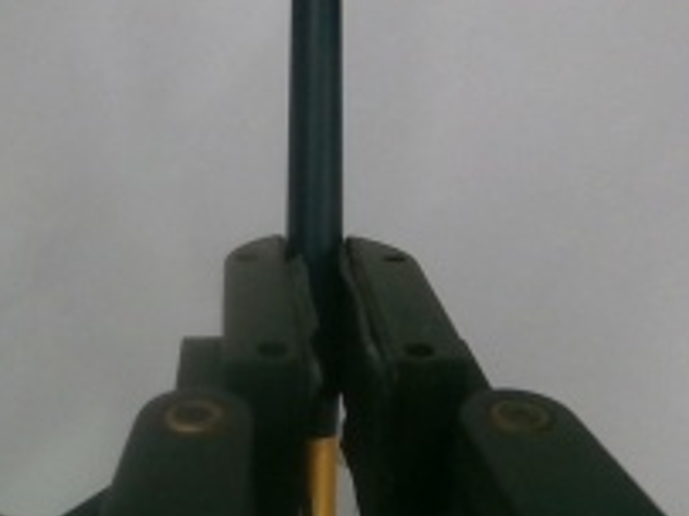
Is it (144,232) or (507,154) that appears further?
(507,154)

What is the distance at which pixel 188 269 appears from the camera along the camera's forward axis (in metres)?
0.150

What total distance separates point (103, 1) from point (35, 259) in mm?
60

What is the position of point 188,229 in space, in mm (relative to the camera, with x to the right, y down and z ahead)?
(-33, -6, 152)

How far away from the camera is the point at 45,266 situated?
0.142 meters

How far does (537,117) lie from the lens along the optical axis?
18.2 cm

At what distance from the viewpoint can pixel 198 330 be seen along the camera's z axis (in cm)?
14.8

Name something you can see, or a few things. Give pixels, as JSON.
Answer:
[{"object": "handle", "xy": [313, 52]}]

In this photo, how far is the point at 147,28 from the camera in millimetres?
159

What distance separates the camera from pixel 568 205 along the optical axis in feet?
0.588

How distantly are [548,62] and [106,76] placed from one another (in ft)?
0.346

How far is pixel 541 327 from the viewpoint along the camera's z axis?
0.558ft

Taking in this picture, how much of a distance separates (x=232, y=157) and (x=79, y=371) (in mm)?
55

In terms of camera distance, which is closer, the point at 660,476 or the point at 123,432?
the point at 123,432

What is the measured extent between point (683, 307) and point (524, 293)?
40 mm

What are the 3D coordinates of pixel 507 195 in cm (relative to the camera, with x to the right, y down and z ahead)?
(3.6, -1.4, 17.5)

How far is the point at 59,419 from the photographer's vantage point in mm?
136
